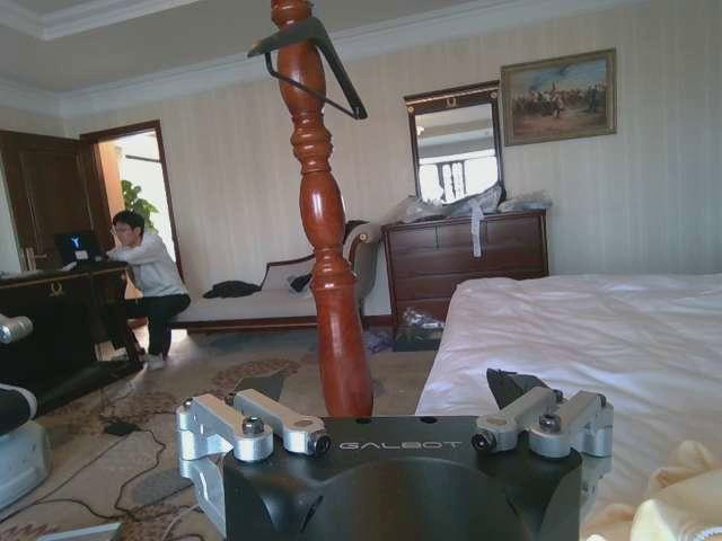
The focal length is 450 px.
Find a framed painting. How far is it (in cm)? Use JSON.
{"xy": [557, 98], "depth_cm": 341.0}
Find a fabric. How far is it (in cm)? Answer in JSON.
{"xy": [153, 271], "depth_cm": 342.6}
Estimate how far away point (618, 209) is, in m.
3.423
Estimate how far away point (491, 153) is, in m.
3.548
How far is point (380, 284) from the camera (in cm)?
395.3
